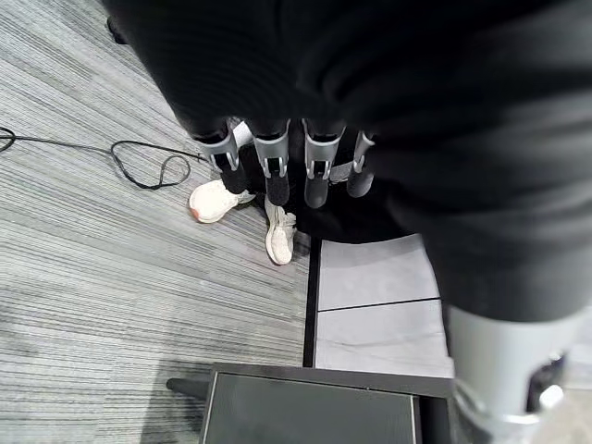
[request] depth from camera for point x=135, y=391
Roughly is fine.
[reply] ~54 centimeters
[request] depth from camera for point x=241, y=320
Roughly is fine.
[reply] ~74 centimeters
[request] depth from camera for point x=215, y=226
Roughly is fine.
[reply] ~74 centimeters
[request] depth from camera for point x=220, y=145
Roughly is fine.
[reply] ~12 centimeters
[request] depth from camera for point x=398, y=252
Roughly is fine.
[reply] ~79 centimeters
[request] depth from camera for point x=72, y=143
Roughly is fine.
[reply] ~56 centimeters
